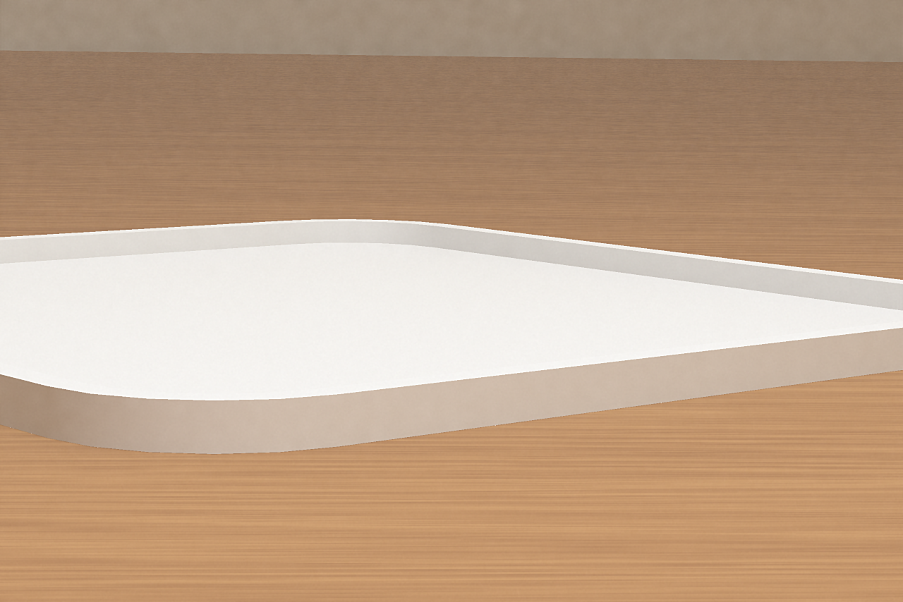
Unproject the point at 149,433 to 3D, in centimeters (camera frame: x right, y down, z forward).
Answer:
(-6.0, 2.6, 47.6)

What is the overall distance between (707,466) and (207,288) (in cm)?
28.4

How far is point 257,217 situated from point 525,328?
37.1cm

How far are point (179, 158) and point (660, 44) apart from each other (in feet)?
9.535

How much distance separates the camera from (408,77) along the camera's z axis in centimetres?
294.2

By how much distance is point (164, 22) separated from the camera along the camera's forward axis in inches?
162.45

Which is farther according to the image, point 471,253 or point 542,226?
point 542,226

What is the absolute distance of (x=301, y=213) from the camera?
3.339 ft

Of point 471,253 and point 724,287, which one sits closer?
point 724,287

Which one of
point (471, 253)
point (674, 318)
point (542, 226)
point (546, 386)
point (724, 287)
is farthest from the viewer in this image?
point (542, 226)

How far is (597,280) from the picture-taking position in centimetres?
75.8

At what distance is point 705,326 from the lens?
2.147 ft

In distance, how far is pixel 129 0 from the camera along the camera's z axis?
4117mm

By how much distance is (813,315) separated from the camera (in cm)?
68.0

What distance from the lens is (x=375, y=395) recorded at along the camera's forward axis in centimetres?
49.0

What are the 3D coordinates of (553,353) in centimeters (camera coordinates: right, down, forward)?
(2.6, 1.3, 59.8)

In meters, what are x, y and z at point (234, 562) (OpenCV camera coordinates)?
(-0.035, 0.042, 0.384)

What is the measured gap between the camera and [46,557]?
385 millimetres

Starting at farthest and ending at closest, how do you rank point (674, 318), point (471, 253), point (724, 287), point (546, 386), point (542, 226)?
point (542, 226), point (471, 253), point (724, 287), point (674, 318), point (546, 386)

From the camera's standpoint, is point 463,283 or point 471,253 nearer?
point 463,283

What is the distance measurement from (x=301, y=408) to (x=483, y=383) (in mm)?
47

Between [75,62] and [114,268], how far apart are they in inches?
105.74

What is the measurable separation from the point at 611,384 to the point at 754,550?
139mm
